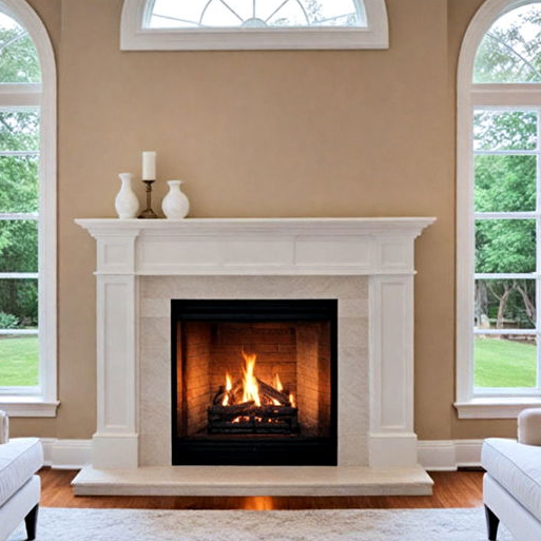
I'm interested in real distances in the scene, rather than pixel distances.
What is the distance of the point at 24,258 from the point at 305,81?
2.13 m

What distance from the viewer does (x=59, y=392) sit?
4490mm

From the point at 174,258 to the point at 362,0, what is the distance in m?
1.94

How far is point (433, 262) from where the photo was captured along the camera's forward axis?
14.6 feet

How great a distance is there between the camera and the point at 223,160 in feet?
14.4

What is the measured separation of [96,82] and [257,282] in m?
1.56

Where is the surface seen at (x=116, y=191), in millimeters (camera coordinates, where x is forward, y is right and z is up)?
(4391, -946, 486)

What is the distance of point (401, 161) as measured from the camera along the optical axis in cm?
437

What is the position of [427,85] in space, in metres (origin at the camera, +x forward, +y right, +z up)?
(4.35, 0.95, 1.12)

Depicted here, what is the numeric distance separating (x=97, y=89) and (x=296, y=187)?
4.44 ft

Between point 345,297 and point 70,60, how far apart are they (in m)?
2.21

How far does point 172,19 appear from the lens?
443cm

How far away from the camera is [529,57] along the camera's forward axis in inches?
184

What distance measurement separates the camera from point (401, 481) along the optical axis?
13.2 ft

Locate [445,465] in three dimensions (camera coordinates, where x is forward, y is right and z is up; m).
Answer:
(4.46, 1.07, -1.20)

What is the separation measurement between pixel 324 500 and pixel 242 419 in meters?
0.74

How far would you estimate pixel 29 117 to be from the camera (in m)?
4.64

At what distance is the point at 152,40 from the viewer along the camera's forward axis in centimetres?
433
